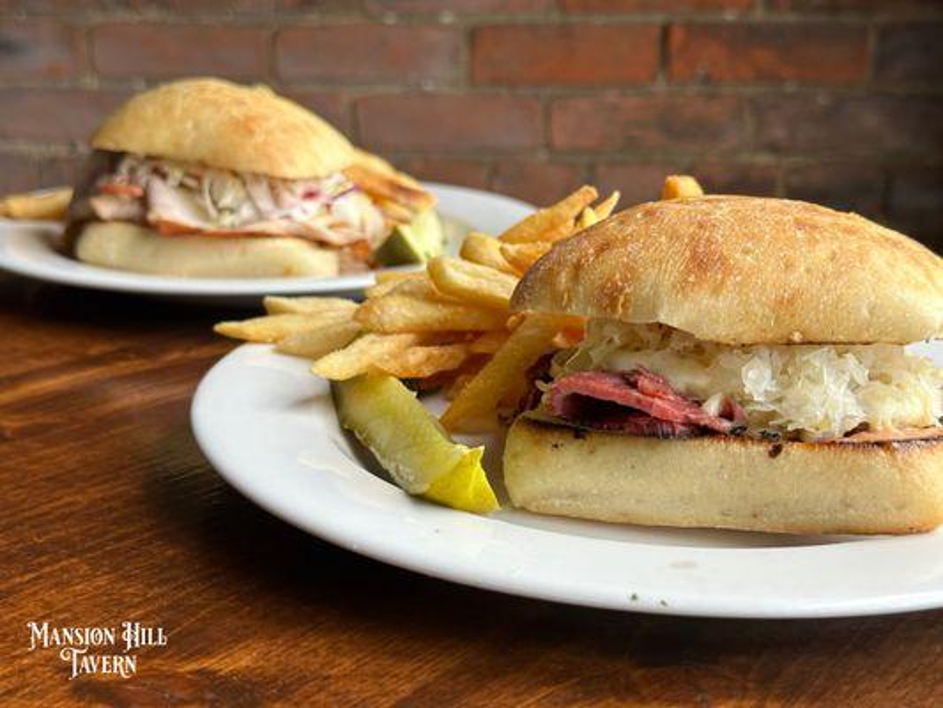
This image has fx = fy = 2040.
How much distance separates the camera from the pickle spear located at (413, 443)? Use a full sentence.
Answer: In camera coordinates, the pickle spear located at (413, 443) has a depth of 0.634 metres.
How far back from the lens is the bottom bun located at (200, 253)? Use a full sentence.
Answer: The bottom bun located at (200, 253) appears at a camera distance of 0.904 metres.
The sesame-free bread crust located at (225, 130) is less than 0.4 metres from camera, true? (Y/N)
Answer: N
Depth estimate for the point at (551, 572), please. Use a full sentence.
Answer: The distance between the lens and the point at (551, 572) is 0.557 metres.
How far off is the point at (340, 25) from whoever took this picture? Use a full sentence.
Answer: The point at (340, 25) has a depth from the camera of 1.318 metres.
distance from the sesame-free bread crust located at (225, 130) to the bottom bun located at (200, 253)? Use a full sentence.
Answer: The distance from the sesame-free bread crust located at (225, 130) to the bottom bun located at (200, 253) is 0.060 metres.
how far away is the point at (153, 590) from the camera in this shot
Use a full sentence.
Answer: The distance between the lens and the point at (153, 590) is 0.591 metres.
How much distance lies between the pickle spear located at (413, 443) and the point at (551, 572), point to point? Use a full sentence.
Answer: Taking depth into account, the pickle spear located at (413, 443) and the point at (551, 572) are 0.092 metres apart.
